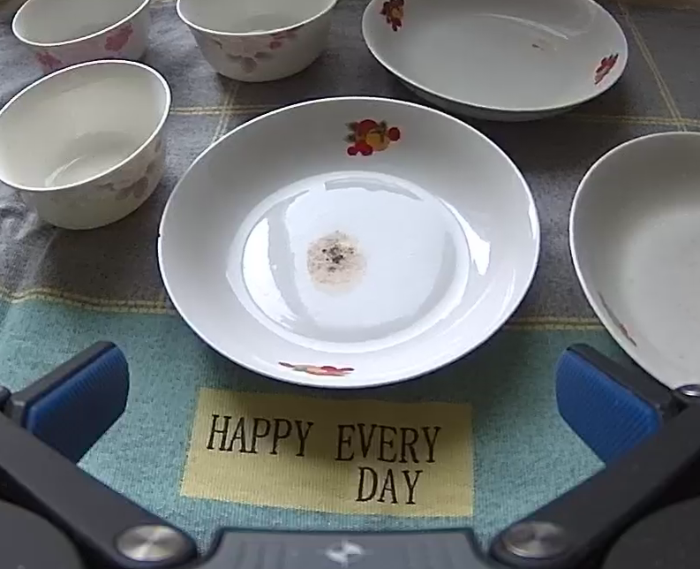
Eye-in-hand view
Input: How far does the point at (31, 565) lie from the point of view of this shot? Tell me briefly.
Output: The z-distance from the camera to the point at (31, 565) is 2.2 in.
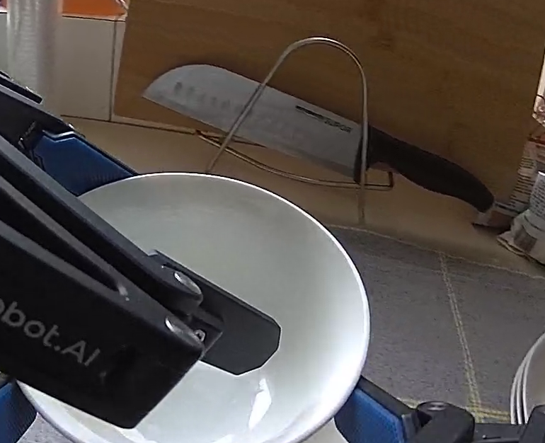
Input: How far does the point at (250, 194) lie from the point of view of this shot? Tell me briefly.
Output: The z-distance from the camera to the point at (250, 194) is 6.9 in.
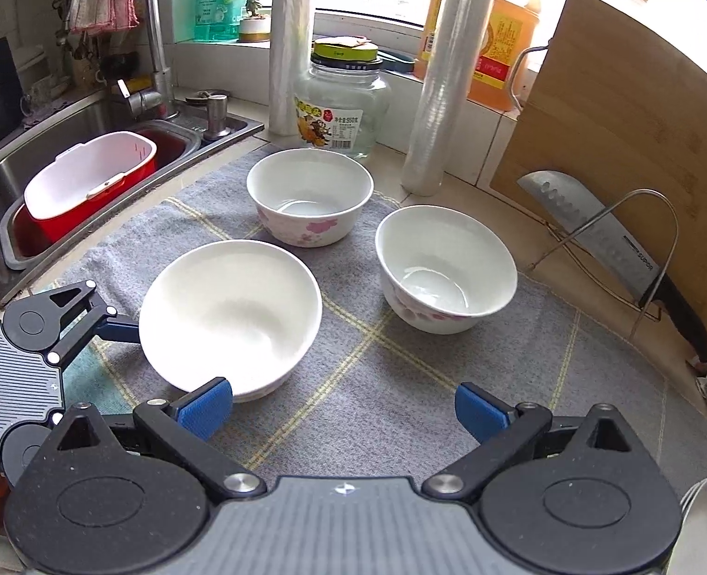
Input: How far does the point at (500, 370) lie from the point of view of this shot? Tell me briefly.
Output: The z-distance from the camera to the point at (500, 370) is 9.9 in.
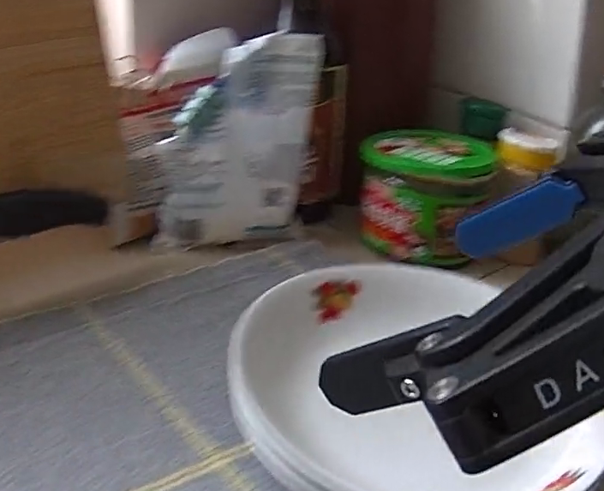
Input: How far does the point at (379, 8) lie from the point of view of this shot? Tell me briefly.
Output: The z-distance from the camera to the point at (379, 8) is 19.8 in.
